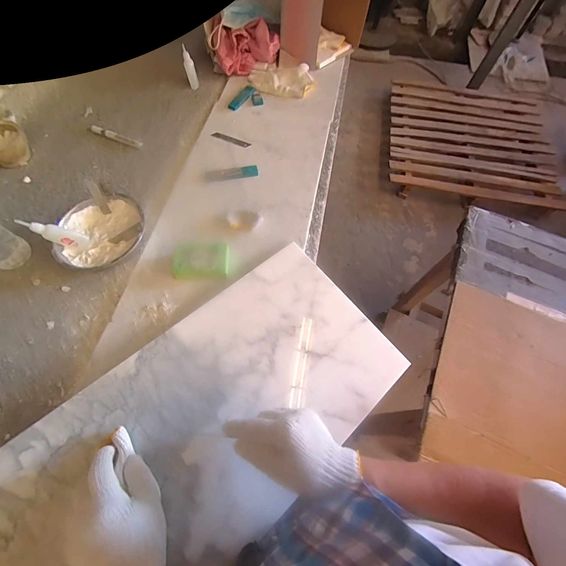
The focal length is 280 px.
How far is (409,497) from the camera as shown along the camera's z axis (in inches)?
11.28

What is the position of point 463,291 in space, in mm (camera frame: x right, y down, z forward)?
(421, 21, 655)

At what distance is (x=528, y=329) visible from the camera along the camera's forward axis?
2.083 feet

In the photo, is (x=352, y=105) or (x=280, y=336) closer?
(x=280, y=336)

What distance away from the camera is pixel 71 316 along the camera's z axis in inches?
19.14

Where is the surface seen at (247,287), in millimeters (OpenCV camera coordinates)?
(-62, 8, 486)

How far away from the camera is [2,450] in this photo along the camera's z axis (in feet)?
1.170

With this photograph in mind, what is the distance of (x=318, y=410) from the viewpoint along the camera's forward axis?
427 millimetres

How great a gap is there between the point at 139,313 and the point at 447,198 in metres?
1.650

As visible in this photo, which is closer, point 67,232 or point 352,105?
point 67,232

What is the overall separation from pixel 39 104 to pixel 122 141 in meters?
0.270

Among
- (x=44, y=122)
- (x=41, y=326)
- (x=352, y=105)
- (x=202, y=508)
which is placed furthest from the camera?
(x=352, y=105)

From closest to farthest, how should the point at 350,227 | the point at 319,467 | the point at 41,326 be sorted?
1. the point at 319,467
2. the point at 41,326
3. the point at 350,227

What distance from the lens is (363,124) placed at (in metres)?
1.780

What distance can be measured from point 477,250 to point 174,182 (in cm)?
75.4

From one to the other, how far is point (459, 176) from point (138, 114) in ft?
5.308

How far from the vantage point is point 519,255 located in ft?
2.339

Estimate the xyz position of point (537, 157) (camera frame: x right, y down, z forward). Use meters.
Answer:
(1.435, -0.708, 1.587)

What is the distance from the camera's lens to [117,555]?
28.0cm

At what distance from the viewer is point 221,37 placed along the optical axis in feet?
2.343

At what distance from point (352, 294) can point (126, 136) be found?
0.994 metres

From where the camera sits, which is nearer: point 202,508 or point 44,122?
point 202,508

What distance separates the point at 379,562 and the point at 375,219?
1533mm
